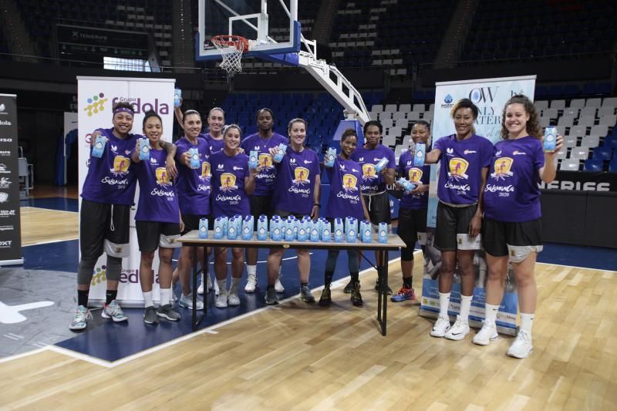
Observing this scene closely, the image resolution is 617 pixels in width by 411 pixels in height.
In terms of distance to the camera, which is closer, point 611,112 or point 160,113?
point 160,113

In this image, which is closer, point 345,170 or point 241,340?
point 241,340

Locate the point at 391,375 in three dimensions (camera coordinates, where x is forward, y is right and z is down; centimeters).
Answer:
(319, 56, 115)

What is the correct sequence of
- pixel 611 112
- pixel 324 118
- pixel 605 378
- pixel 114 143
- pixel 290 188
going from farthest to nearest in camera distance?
pixel 324 118
pixel 611 112
pixel 290 188
pixel 114 143
pixel 605 378

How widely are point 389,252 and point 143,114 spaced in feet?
14.1

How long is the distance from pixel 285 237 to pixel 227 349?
98 centimetres

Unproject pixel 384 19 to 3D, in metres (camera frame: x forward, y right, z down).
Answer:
(18.00, 2.90, -7.09)

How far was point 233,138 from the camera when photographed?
4375mm

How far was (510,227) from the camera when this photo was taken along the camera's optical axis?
3523 mm

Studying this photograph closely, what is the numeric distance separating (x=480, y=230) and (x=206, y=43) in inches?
263

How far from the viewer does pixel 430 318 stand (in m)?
4.48

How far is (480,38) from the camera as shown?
15383 millimetres

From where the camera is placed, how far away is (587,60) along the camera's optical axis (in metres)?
12.9

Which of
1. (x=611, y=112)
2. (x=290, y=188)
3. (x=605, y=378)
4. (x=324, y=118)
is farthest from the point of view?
(x=324, y=118)

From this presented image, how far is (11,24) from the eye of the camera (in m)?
16.5

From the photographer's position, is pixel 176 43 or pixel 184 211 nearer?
pixel 184 211

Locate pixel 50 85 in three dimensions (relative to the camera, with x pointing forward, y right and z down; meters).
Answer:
(16.06, -8.78, -4.09)

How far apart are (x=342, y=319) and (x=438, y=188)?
1.48 metres

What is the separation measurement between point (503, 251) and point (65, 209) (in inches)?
417

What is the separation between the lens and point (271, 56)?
27.8 ft

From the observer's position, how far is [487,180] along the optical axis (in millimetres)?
3732

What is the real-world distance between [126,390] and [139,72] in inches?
604

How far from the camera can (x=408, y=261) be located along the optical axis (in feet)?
16.4
